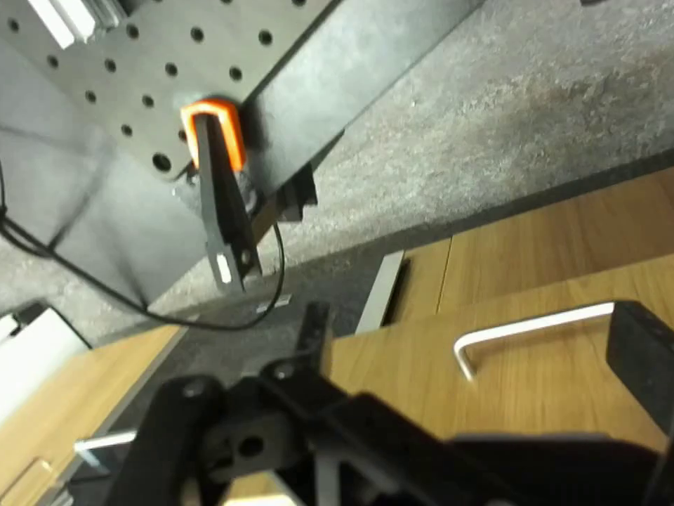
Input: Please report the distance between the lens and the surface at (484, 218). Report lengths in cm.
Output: about 107.8 centimeters
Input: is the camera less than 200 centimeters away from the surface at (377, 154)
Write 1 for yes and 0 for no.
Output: 1
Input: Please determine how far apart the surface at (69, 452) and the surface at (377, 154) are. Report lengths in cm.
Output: about 86.5 centimeters
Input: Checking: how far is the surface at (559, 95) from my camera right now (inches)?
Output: about 36.1 inches
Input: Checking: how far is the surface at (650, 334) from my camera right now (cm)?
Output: about 13.2 centimeters
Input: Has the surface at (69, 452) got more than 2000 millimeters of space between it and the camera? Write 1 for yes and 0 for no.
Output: 0
